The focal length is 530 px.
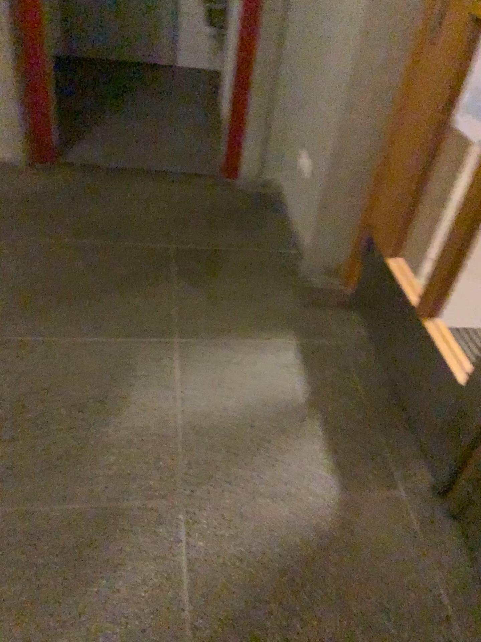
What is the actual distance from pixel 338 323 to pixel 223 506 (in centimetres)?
102

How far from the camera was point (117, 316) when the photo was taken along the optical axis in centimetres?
213

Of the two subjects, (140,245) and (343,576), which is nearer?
(343,576)

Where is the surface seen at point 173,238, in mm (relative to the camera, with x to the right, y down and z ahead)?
(-329, -374, 2641)

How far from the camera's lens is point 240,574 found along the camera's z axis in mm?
1387

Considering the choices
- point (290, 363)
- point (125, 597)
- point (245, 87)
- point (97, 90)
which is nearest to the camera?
point (125, 597)

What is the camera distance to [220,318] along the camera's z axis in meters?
2.20

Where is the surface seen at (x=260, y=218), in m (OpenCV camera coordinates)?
(0.11, -0.52, 2.92)

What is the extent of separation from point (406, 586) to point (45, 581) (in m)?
0.92

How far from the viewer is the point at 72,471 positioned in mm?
1556

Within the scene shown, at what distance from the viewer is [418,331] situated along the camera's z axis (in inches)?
71.4

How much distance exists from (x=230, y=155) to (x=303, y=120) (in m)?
0.59

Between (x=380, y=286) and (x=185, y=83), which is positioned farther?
(x=185, y=83)

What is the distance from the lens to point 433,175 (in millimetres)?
2047

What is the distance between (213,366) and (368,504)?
2.36ft

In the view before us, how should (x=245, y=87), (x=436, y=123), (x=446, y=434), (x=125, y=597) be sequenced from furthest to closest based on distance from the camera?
(x=245, y=87), (x=436, y=123), (x=446, y=434), (x=125, y=597)

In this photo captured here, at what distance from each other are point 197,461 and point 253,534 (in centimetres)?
28

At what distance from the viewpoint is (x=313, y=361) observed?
2076 mm

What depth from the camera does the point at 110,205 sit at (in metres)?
2.81

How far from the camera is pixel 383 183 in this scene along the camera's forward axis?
212 centimetres

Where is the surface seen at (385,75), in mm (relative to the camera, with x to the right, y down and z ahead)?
(533, -870, 1950)

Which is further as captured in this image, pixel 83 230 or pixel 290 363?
pixel 83 230

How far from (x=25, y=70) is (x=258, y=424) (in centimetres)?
222
